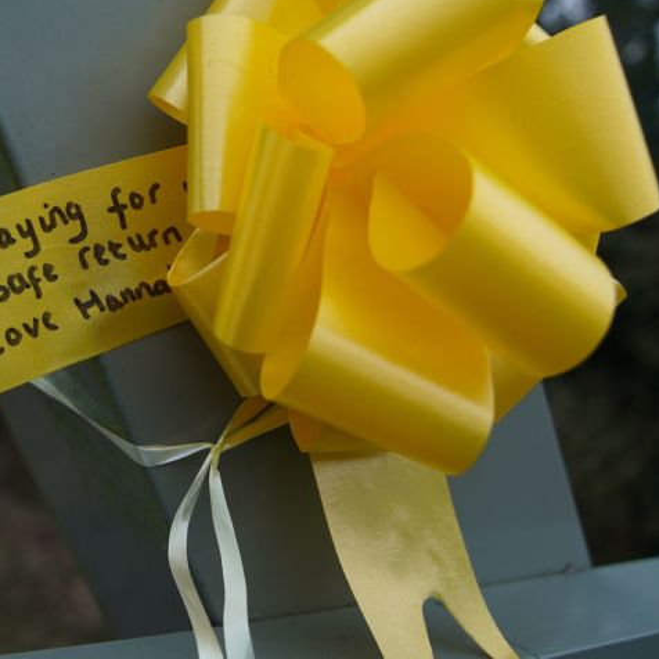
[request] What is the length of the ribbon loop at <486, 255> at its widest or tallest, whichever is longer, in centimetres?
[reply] Roughly 7 centimetres.
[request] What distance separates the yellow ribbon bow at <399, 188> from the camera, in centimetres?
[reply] Roughly 33 centimetres.
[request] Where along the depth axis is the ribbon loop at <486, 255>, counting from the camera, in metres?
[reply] Roughly 0.29 metres.
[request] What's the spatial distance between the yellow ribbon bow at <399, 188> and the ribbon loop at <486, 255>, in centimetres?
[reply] Roughly 4 centimetres.
